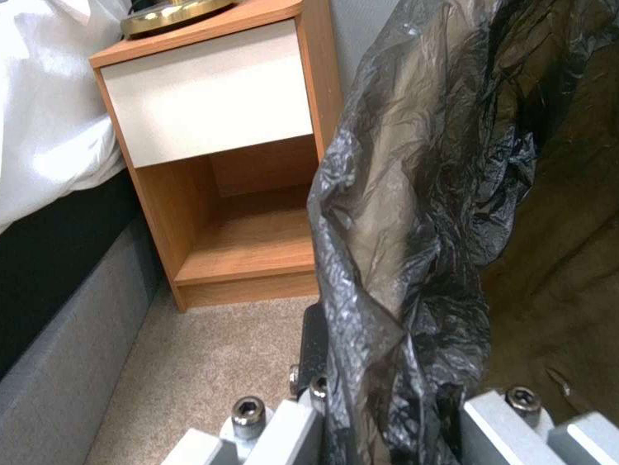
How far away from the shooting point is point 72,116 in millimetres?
670

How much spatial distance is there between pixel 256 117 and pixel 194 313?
1.175ft

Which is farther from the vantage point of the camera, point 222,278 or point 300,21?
point 222,278

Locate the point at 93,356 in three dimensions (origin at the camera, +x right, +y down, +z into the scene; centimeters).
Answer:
(-36.7, 15.9, 69.8)

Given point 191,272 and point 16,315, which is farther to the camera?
point 191,272

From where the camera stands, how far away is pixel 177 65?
65.7 centimetres

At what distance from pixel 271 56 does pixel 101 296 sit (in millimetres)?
438

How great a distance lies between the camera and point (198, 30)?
2.059 ft

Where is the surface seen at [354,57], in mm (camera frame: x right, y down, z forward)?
(100, -285, 893)

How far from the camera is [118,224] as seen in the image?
0.79 m

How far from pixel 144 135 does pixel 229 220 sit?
0.932 ft

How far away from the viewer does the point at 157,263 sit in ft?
3.03

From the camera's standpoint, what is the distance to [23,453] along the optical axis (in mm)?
554

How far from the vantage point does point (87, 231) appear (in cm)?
70.9

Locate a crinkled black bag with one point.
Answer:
(430, 208)

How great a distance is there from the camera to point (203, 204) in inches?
38.07

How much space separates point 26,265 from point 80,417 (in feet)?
0.65
